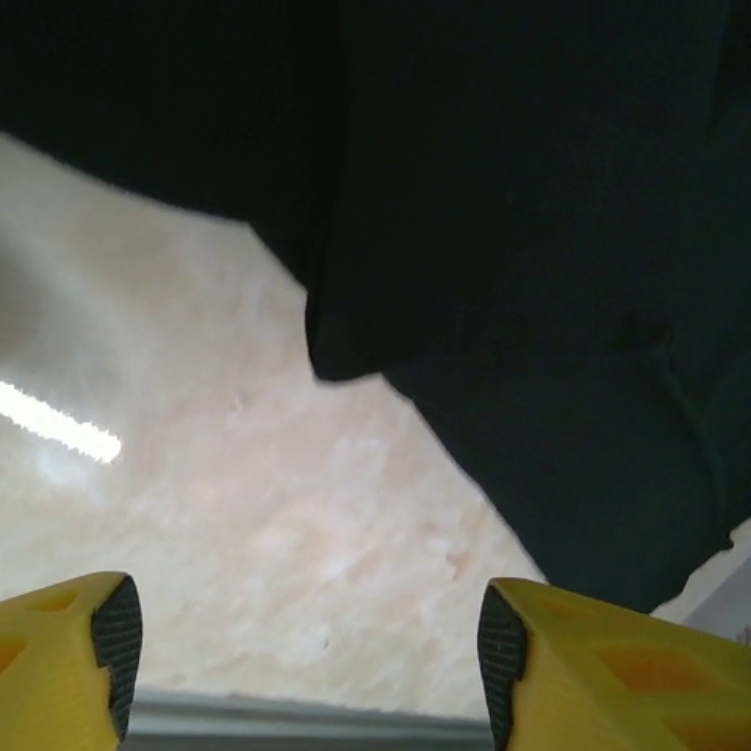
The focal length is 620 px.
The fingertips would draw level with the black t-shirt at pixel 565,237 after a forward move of 7 centimetres.
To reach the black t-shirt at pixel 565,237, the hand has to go right.
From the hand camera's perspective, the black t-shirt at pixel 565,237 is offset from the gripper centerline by 4 centimetres up.
